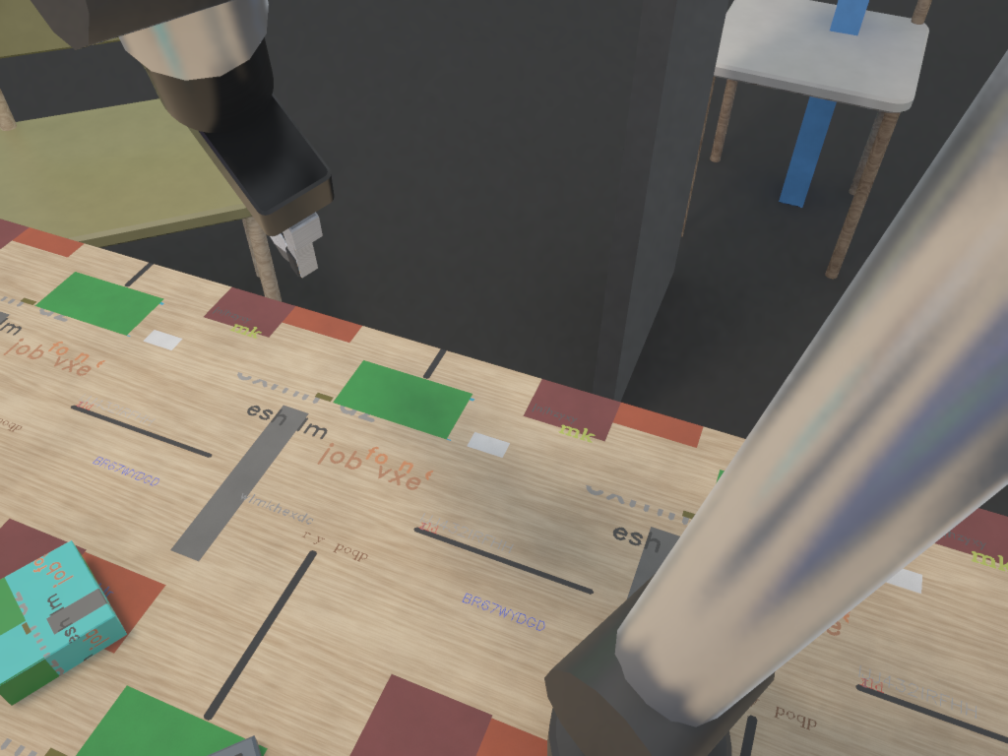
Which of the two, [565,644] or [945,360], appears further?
[565,644]

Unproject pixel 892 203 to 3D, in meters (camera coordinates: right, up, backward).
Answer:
(1.026, 0.462, -2.230)

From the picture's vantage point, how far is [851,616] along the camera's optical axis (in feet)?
2.038

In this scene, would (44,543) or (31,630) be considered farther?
(44,543)

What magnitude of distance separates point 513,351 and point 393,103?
3.675 ft

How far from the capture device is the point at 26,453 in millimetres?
716

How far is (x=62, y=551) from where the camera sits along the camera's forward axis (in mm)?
618

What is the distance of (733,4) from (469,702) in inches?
73.76

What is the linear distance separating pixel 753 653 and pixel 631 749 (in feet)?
0.406

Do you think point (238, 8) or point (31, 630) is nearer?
point (238, 8)

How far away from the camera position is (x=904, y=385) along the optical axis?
20.9 cm

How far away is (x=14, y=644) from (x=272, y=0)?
297.5 cm

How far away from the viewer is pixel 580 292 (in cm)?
196.8

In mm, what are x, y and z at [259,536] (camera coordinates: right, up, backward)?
(-192, -125, -662)

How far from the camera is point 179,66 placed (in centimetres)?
35.6

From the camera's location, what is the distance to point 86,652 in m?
0.586

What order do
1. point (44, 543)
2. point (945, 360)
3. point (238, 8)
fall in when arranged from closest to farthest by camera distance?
point (945, 360) → point (238, 8) → point (44, 543)

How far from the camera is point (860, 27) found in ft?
6.256

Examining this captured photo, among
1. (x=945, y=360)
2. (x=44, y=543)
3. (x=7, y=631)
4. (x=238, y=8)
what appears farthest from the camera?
(x=44, y=543)

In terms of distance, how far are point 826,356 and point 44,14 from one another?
0.998ft

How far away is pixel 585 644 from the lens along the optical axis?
45.7cm

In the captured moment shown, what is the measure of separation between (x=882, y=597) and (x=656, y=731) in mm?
303

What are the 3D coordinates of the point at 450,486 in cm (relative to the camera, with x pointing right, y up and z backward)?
(-4.4, -9.0, -69.7)
